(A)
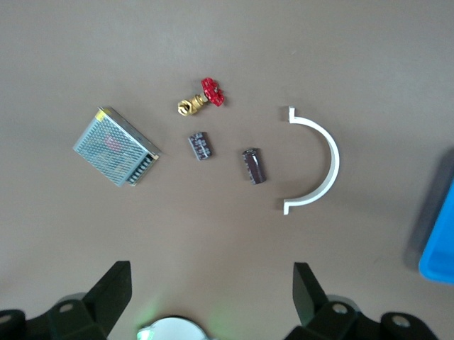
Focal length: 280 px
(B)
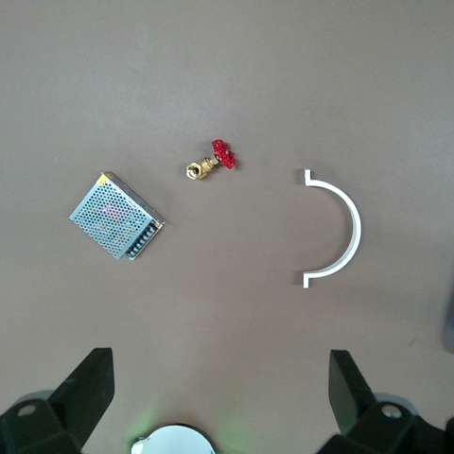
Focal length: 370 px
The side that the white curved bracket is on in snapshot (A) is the right.
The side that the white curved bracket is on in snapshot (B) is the right.
